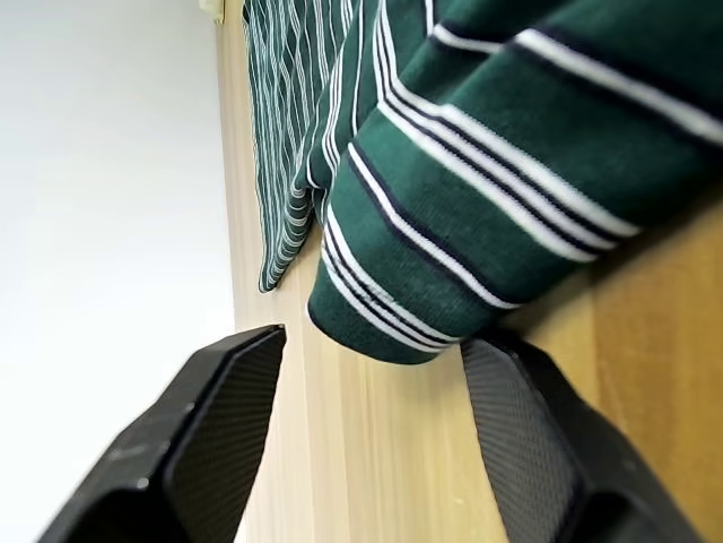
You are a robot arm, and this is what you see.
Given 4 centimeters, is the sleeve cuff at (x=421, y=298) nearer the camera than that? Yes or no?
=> No
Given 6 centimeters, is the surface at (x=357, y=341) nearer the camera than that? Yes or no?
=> No
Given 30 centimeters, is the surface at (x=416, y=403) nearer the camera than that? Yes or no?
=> Yes
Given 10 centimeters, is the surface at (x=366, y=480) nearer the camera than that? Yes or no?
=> No
